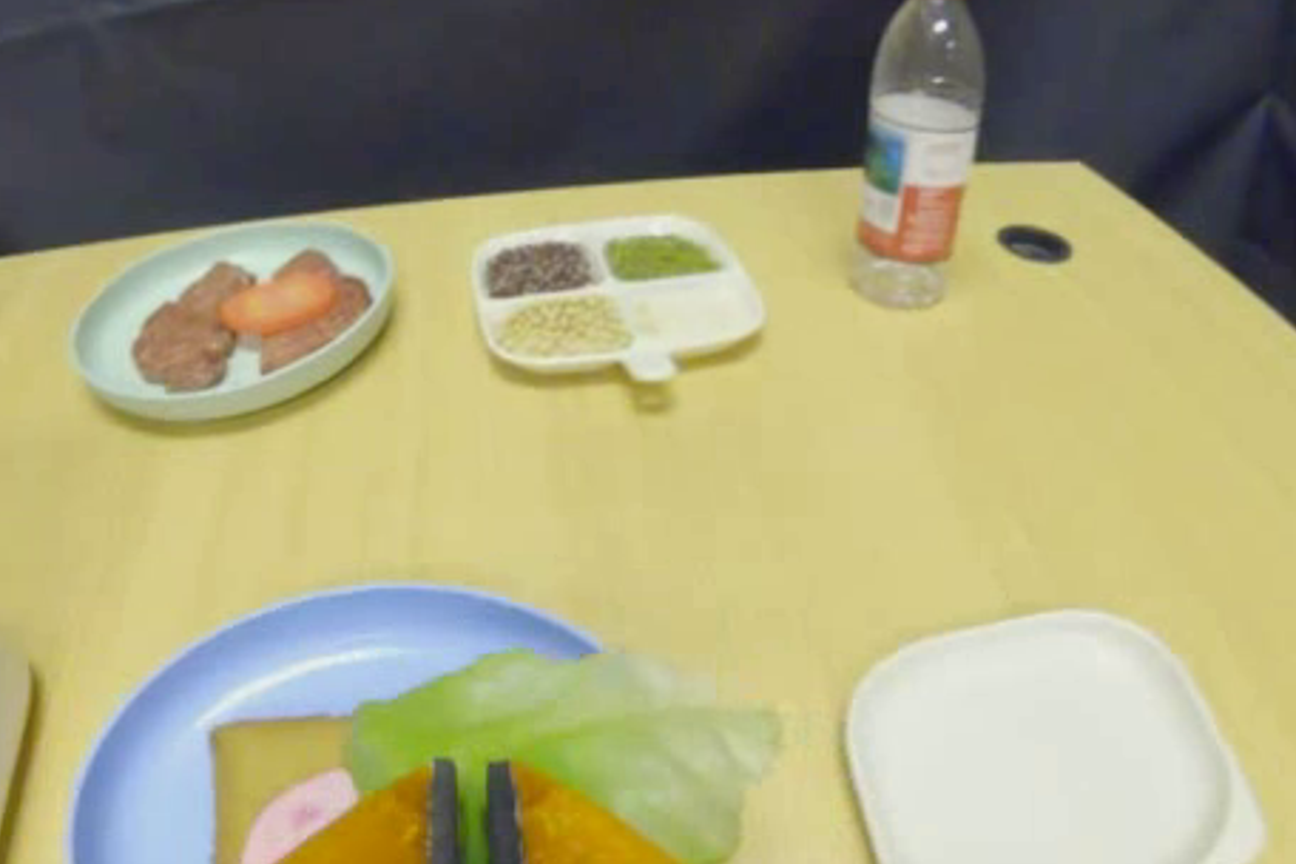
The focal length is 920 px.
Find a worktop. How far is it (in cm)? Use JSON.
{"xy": [942, 470], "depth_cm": 40.9}
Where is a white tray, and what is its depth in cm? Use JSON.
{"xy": [1041, 774], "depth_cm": 25.1}
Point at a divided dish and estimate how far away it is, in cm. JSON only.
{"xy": [621, 297], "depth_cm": 53.8}
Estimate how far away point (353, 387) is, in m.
0.507
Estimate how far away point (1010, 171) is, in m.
0.698
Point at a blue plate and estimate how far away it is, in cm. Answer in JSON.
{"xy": [174, 726], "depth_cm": 29.5}
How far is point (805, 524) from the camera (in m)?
0.388
